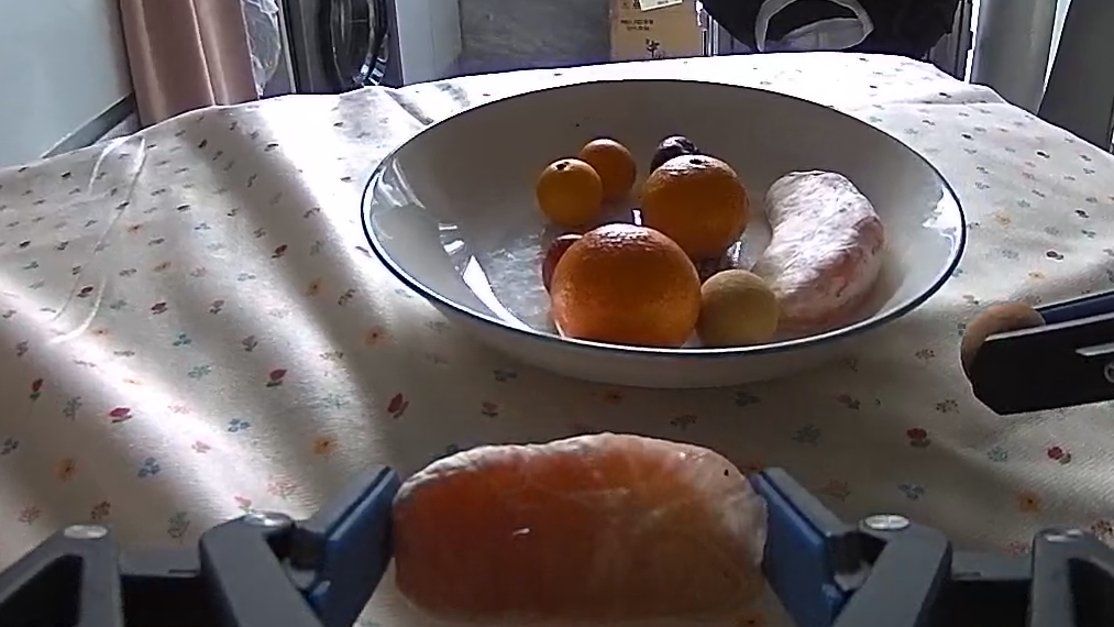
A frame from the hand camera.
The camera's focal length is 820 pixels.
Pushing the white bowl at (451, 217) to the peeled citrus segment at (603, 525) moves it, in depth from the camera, closer
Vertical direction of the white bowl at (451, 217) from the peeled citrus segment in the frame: up
